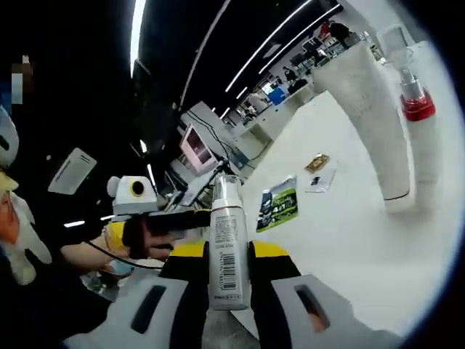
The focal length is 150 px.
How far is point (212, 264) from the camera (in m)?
0.09
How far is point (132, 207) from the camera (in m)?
0.20
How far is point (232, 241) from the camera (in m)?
0.10
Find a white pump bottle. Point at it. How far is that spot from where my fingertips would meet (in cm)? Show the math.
Where the fingertips would meet: pixel (243, 237), depth ≈ 12.8 cm
White pump bottle: pixel (228, 218), depth ≈ 11.2 cm
Ahead = object depth − fingertip depth = 11.2 − 12.8 = -1.6 cm
Right of the fingertips ≈ -1.3 cm
Down from the fingertips ≈ -2.3 cm
Distance = √(ahead² + right² + down²) = √((-1.6)² + (-1.3)² + (-2.3)²) = 3.1 cm
